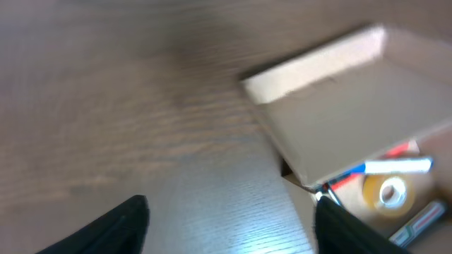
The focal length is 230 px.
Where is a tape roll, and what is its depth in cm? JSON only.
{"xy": [388, 191], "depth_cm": 28.5}
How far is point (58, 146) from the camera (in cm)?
29.5
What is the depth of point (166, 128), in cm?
29.8
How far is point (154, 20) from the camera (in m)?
0.309
